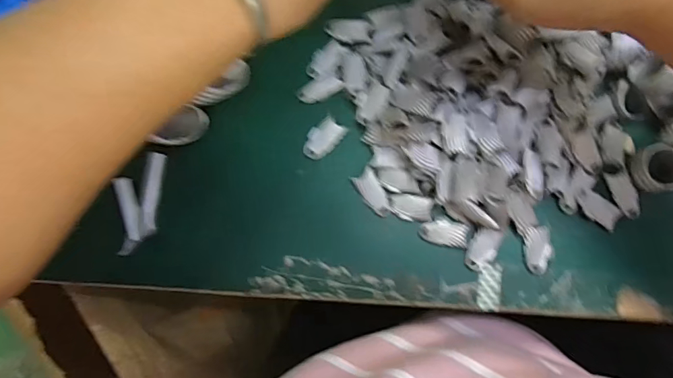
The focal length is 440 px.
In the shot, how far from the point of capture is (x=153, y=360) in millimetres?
392

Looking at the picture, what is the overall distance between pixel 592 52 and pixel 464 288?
0.553 ft

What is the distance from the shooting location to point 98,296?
416 millimetres

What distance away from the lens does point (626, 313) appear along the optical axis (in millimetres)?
263

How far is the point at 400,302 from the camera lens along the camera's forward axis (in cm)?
27.6

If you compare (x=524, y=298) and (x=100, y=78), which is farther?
(x=524, y=298)

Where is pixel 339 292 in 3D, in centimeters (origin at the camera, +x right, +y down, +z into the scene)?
(0.2, 6.6, 28.1)

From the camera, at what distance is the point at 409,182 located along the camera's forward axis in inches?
10.97

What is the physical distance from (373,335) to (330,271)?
0.174 ft

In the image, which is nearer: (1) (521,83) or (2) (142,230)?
(1) (521,83)

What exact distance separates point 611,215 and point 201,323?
43.5cm

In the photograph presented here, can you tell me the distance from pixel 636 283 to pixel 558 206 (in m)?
0.070

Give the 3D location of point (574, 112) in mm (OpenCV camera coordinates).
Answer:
(149, -48, 266)

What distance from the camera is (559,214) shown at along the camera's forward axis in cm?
27.3

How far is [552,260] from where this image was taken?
0.270 m

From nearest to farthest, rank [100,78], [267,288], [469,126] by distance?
[100,78]
[469,126]
[267,288]

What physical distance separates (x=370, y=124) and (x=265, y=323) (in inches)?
14.83

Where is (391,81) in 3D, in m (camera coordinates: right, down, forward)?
(0.035, -0.067, 0.274)

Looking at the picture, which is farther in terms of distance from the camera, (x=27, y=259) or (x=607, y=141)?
(x=607, y=141)

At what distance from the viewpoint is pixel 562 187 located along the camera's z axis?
0.272m

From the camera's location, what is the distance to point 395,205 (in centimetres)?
28.0

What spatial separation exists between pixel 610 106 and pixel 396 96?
0.469 feet

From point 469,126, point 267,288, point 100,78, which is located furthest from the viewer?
point 267,288
